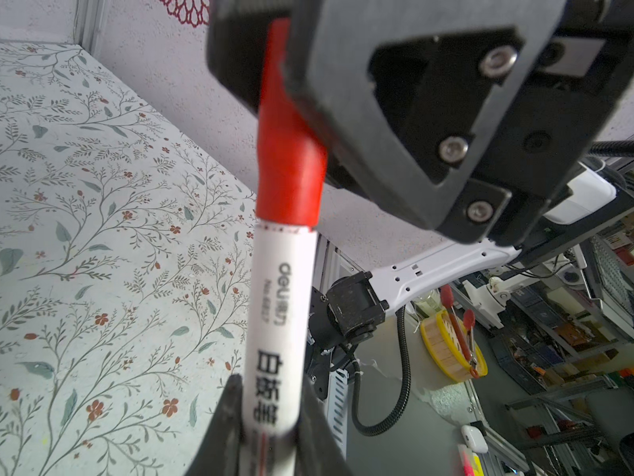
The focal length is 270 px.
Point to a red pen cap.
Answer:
(289, 164)

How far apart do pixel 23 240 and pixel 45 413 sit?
0.18m

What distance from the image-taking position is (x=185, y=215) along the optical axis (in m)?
0.46

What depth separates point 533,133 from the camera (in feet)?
0.33

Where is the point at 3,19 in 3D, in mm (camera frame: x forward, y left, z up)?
(401, 589, 391)

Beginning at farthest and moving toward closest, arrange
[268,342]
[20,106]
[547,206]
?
[20,106] → [547,206] → [268,342]

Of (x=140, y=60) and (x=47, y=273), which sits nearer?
(x=47, y=273)

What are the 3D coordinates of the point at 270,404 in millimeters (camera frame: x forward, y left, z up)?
(64, 12, -38)

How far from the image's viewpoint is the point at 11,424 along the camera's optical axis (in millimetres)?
184

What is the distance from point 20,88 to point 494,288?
1.59 meters

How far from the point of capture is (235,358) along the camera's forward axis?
0.37m

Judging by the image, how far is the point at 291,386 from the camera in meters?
0.06

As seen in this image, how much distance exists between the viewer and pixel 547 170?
3.96 inches

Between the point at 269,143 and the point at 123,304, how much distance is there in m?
0.35

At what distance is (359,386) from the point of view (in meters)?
0.50

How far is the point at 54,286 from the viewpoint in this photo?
0.841 ft

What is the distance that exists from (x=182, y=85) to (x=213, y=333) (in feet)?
1.87

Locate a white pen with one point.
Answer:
[277,309]

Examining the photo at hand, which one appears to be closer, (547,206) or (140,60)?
(547,206)
